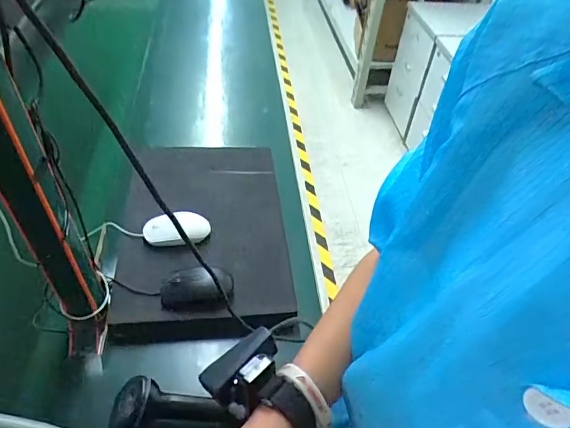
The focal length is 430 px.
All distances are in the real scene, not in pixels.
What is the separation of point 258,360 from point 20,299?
0.379 meters

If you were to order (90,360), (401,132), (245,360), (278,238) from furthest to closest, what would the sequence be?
(401,132), (278,238), (90,360), (245,360)

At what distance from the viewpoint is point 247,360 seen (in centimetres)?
36.7

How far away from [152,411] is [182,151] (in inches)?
20.47

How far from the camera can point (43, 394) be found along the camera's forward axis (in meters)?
0.589

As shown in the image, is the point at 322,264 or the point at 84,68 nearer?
the point at 84,68

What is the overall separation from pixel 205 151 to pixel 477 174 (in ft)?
2.315

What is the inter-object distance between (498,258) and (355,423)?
192 mm

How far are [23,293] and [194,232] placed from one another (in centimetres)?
26.3

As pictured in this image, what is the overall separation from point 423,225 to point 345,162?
1745 mm

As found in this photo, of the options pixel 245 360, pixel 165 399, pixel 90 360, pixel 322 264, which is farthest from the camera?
pixel 322 264

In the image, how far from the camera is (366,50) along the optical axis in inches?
89.15

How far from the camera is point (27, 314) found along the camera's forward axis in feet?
1.888

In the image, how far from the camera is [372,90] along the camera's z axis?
2.407 m

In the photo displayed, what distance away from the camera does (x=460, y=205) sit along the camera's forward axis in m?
0.268

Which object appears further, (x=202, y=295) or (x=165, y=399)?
(x=202, y=295)

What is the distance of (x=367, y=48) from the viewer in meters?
2.259

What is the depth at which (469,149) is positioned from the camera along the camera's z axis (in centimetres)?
25.5

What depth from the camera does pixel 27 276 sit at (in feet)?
1.816

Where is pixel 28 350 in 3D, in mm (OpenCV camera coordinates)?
(-346, 185, 585)

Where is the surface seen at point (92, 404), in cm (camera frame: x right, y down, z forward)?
(-26.8, 26.6, 60.4)

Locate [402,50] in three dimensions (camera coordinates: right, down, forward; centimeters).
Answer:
(58.6, -81.6, 216.6)
